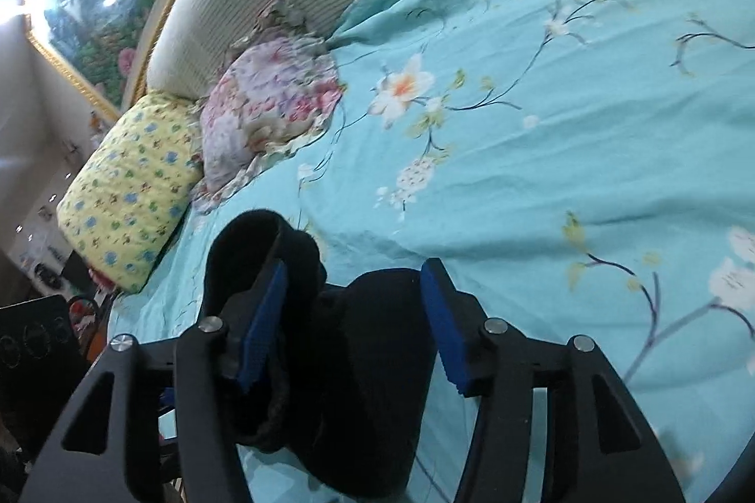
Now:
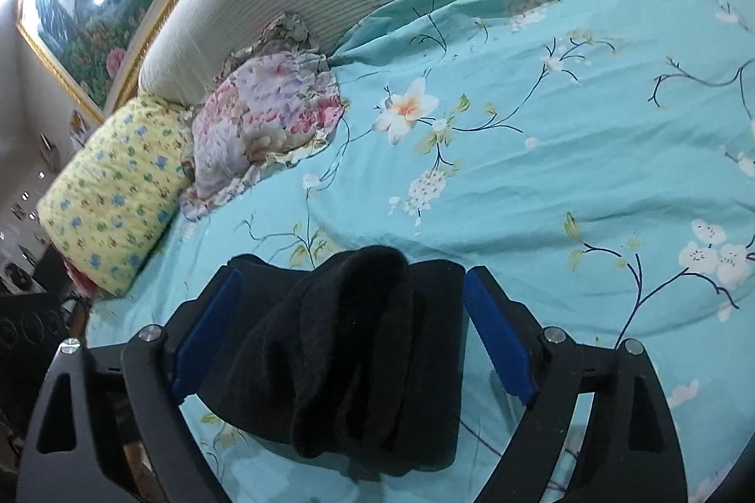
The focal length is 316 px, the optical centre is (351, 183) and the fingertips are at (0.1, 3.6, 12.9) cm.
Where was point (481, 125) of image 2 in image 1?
[476, 103]
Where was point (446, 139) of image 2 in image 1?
[438, 120]
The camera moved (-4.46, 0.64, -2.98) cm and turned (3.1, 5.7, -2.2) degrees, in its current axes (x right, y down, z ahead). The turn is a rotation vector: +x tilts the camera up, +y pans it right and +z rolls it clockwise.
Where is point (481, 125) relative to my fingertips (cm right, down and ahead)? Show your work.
Match in image 1: (476, 103)
Lens distortion: small
Without the rotation = (476, 103) rotated by (-3.1, -5.7, 2.2) degrees = (442, 127)
Parallax in x = 442 - 481 = -39 px
Pixels from centre = 442 - 351 = 91 px
Depth = (focal length * move right - pixels from centre * move ahead) / parallax = (316 * (-4.46) - 91 * (-2.98)) / (-39) = (-1409.36 - (-271.18)) / (-39) = -1138.18 / (-39) = 29.2 cm
Right of the camera ~ 12.9 cm
Down from the camera ~ -5.7 cm
Offset = (right, down, depth) - fingertips = (12.9, -5.7, 29.2) - (0.1, 3.6, 12.9) = (12.8, -9.3, 16.3) cm
Would closing now pinch that exact spot? no
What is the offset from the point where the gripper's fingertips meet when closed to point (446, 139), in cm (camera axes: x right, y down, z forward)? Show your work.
Match in image 1: (438, 120)
Lens distortion: small
Without the rotation = (438, 120) rotated by (-3.1, -5.7, 2.2) degrees = (406, 141)
Parallax in x = 406 - 446 = -40 px
Pixels from centre = 406 - 351 = 55 px
Depth = (focal length * move right - pixels from centre * move ahead) / parallax = (316 * (-4.46) - 55 * (-2.98)) / (-40) = (-1409.36 - (-163.9)) / (-40) = -1245.46 / (-40) = 31.1 cm
Right of the camera ~ 9.7 cm
Down from the camera ~ -4.5 cm
Offset = (right, down, depth) - fingertips = (9.7, -4.5, 31.1) - (0.1, 3.6, 12.9) = (9.6, -8.1, 18.2) cm
Would closing now pinch that exact spot? no
